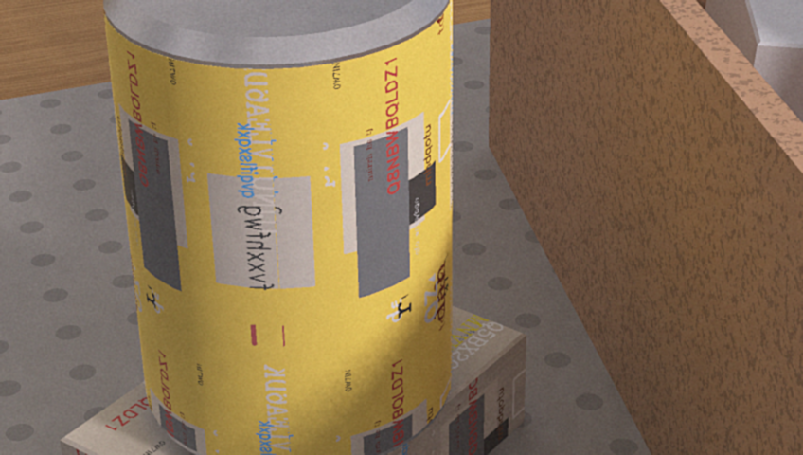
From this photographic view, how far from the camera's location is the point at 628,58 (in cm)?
43.5

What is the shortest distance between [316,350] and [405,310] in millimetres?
22

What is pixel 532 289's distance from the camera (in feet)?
1.715

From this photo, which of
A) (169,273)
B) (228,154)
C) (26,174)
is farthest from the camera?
(26,174)

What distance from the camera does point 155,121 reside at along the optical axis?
1.190 ft

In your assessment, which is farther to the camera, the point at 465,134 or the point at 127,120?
the point at 465,134

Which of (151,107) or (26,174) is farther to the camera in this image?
(26,174)

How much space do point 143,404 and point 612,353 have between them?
13.0 cm

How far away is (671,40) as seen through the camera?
40.2 cm

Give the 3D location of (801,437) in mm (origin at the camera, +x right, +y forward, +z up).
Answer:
(80, 353, -42)

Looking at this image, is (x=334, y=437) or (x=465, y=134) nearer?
(x=334, y=437)

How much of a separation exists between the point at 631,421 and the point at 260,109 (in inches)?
6.46

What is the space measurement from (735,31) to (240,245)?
6.84 inches

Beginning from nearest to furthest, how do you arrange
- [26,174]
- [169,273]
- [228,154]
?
[228,154], [169,273], [26,174]

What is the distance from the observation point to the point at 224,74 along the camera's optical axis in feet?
1.143

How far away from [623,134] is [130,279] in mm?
166

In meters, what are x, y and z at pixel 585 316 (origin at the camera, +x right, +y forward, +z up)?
(0.052, 0.502, -0.025)

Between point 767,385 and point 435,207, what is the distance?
0.263 ft

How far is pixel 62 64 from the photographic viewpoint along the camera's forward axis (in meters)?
2.075

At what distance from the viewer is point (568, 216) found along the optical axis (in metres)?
0.508

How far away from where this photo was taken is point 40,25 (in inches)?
85.48

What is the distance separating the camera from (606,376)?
485 mm

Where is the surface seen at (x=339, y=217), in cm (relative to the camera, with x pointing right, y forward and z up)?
(-1.3, 36.7, 0.2)
